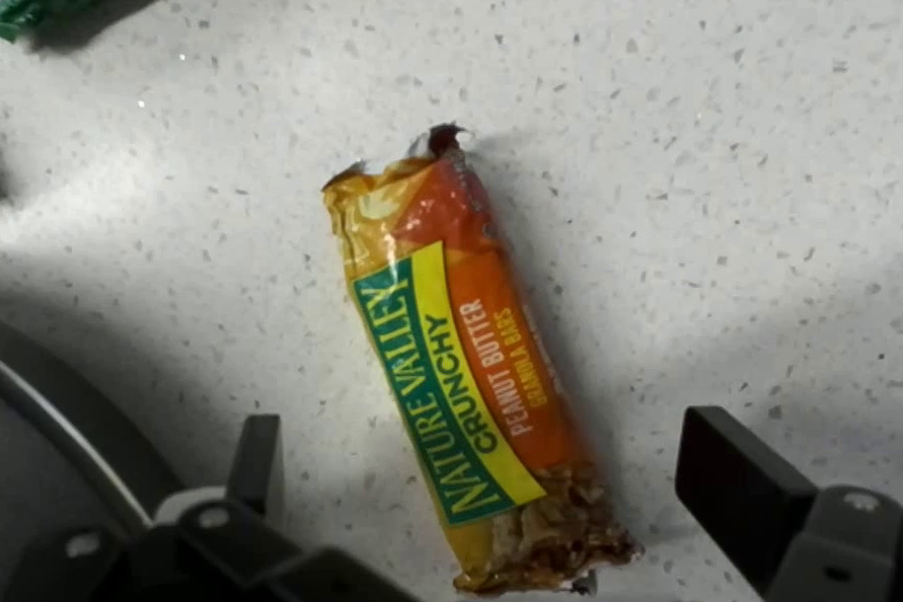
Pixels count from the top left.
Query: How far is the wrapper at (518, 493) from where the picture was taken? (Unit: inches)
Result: Roughly 7.0 in
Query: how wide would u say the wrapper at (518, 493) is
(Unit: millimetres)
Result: Roughly 37 mm
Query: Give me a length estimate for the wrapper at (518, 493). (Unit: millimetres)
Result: Roughly 111 mm
